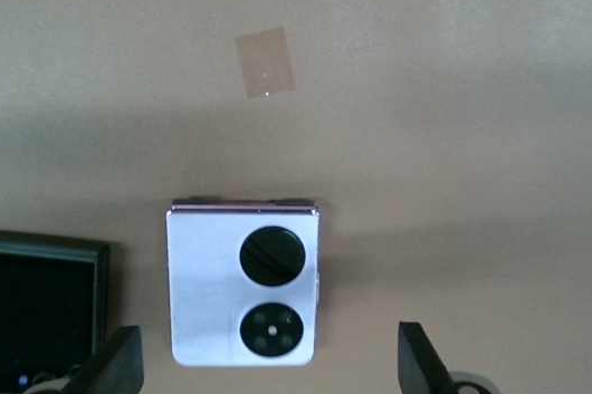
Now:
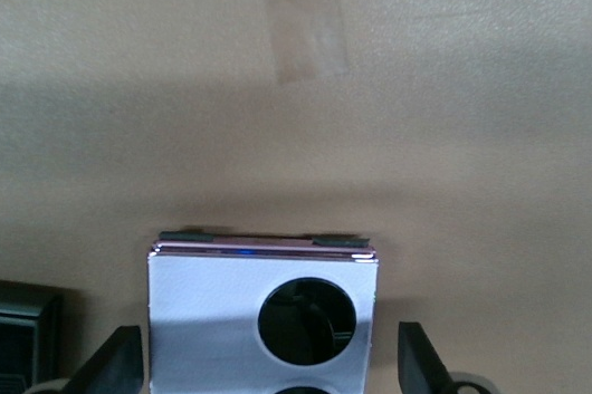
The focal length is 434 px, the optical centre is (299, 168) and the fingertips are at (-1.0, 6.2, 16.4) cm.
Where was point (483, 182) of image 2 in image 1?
[394, 161]
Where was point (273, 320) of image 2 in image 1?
[249, 255]
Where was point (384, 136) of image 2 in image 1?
[322, 131]
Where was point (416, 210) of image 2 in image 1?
[348, 182]
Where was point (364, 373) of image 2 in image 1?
[314, 292]
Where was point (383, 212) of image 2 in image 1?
[324, 183]
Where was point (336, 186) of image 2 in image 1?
[291, 166]
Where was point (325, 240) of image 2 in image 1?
[283, 202]
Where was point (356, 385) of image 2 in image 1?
[309, 301]
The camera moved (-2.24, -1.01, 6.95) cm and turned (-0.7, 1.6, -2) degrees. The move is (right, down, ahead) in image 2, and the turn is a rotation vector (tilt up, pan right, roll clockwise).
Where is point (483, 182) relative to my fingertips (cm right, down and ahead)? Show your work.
Match in image 1: (394, 161)
Lens distortion: small
Without the rotation = (394, 161) rotated by (0.7, -1.6, 2) degrees = (382, 159)
Shift in x = 382 - 483 = -101 px
Pixels from centre = 382 - 299 = 83 px
Depth = (focal length · move right - pixels from centre · move ahead) / shift = (434 · (-2.24) - 83 · 6.95) / (-101) = (-972.16 - 576.85) / (-101) = -1549.01 / (-101) = 15.3 cm
Right of the camera = (x - centre x) · depth / focal length = (483 - 299) · 15.3 / 434 = 6.5 cm
Down from the camera = (y - centre y) · depth / focal length = (182 - 168) · 15.3 / 434 = 0.5 cm
From the fingertips = (right, down, depth) - fingertips = (6.5, 0.5, 15.3) - (-1.0, 6.2, 16.4) = (7.5, -5.7, -1.1) cm
If I closed now, would that point be between the fingertips? no
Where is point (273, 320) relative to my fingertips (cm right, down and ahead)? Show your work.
Match in image 1: (249, 255)
Lens distortion: small
Without the rotation = (249, 255) rotated by (0.7, -1.6, 2) degrees = (234, 248)
Shift in y = 248 - 320 = -72 px
Pixels from centre = 248 - 168 = 80 px
Depth = (focal length · move down - pixels from centre · move ahead) / shift = (434 · (-1.01) - 80 · 6.95) / (-72) = (-438.34 - 556) / (-72) = -994.34 / (-72) = 13.8 cm
Right of the camera = (x - centre x) · depth / focal length = (273 - 299) · 13.8 / 434 = -0.8 cm
Down from the camera = (y - centre y) · depth / focal length = (320 - 168) · 13.8 / 434 = 4.8 cm
From the fingertips = (right, down, depth) - fingertips = (-0.8, 4.8, 13.8) - (-1.0, 6.2, 16.4) = (0.2, -1.4, -2.6) cm
If I closed now, would that point be between the fingertips? maybe
